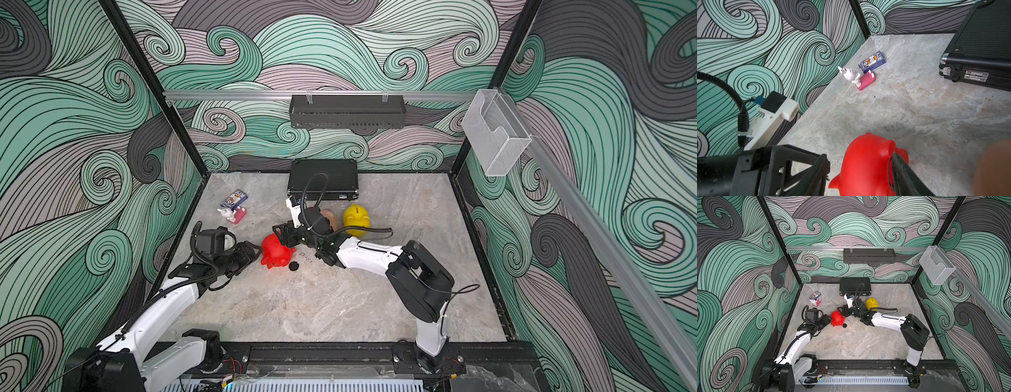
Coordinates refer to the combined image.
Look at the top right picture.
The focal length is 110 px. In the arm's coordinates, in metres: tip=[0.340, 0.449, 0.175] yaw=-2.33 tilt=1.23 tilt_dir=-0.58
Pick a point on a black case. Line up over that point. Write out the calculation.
Black case: pixel (977, 50)
Where the gripper would land: (881, 173)
Offset right in the image ≈ 0.206 m
Offset up in the image ≈ 0.179 m
Image right, in the arm's axes = (cos(yaw), sin(yaw)) = (cos(-2.33), sin(-2.33)) = (-0.688, -0.725)
Image up, in the arm's axes = (-sin(yaw), cos(yaw)) = (0.725, -0.688)
Move = offset right × image right + offset up × image up = 0.206 × (-0.688, -0.725) + 0.179 × (0.725, -0.688) = (-0.012, -0.273) m
Goal = tip + move = (0.340, 0.449) + (-0.012, -0.273) = (0.328, 0.176) m
Distance to move = √((-0.012)² + (-0.273)²) = 0.273 m
Lined up before the move (within 0.02 m)? 0.273 ≥ 0.02, so no
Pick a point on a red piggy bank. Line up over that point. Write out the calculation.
Red piggy bank: pixel (867, 166)
Where the gripper would land: (881, 173)
Offset right in the image ≈ -0.017 m
Offset up in the image ≈ 0.008 m
Image right, in the arm's axes = (cos(yaw), sin(yaw)) = (cos(-2.33), sin(-2.33)) = (-0.688, -0.725)
Image up, in the arm's axes = (-sin(yaw), cos(yaw)) = (0.725, -0.688)
Move = offset right × image right + offset up × image up = -0.017 × (-0.688, -0.725) + 0.008 × (0.725, -0.688) = (0.017, 0.007) m
Goal = tip + move = (0.340, 0.449) + (0.017, 0.007) = (0.357, 0.456) m
Distance to move = √(0.017² + 0.007²) = 0.018 m
Lined up before the move (within 0.02 m)? 0.018 < 0.02, so yes
